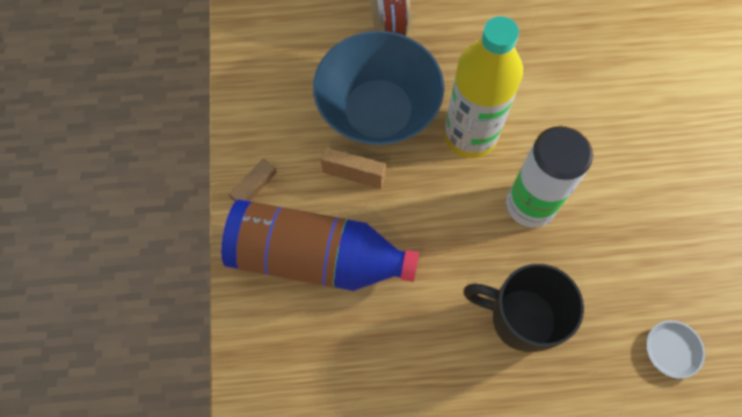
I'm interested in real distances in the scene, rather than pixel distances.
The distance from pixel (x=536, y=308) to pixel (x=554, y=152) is 17.1 centimeters.
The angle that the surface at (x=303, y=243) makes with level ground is 13 degrees.
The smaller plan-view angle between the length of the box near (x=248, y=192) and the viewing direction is 40 degrees.
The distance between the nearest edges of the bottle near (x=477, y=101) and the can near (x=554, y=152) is 4.8 centimeters.
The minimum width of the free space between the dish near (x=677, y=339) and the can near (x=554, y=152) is 14.4 centimeters.
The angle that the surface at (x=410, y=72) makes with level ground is 57 degrees.
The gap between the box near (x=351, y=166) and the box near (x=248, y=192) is 5.0 centimeters.
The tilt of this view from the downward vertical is 21 degrees.
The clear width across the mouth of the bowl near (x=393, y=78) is 13.5 centimeters.
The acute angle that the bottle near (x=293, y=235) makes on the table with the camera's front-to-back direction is 78 degrees.
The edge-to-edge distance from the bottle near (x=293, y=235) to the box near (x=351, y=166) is 5.5 centimeters.
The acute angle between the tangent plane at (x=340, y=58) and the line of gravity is 31 degrees.
